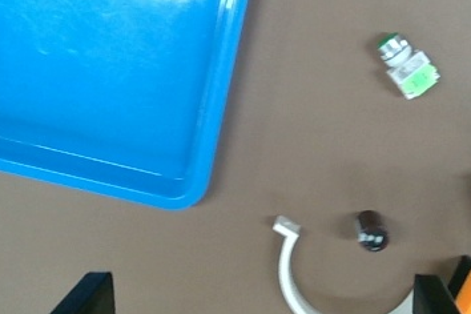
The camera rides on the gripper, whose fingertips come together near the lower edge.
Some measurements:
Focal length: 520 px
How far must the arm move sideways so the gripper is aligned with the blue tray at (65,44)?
226 mm left

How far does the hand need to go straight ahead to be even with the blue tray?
372 mm

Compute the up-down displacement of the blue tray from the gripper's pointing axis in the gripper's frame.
97 mm up

